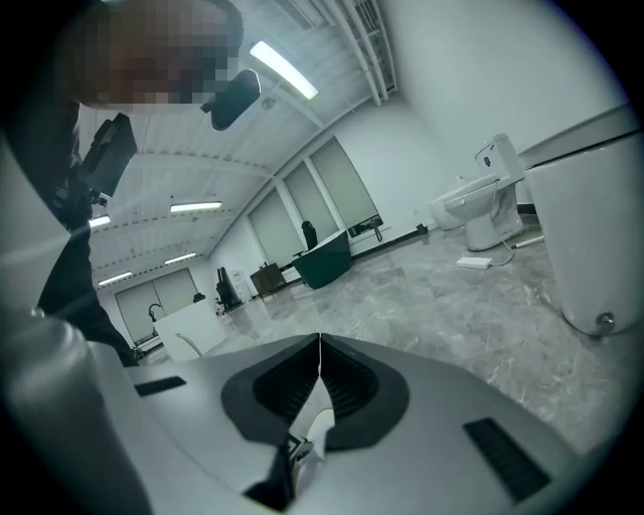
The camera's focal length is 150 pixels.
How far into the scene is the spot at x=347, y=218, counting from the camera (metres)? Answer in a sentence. The distance between the camera and the spot at x=347, y=218 comes out to 3.08 metres.
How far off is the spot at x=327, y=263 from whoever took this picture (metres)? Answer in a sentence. The depth of the spot at x=327, y=263 is 2.10 metres.
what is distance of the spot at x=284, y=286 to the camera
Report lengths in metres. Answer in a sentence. From the lens, the spot at x=284, y=286 is about 4.20 metres away.
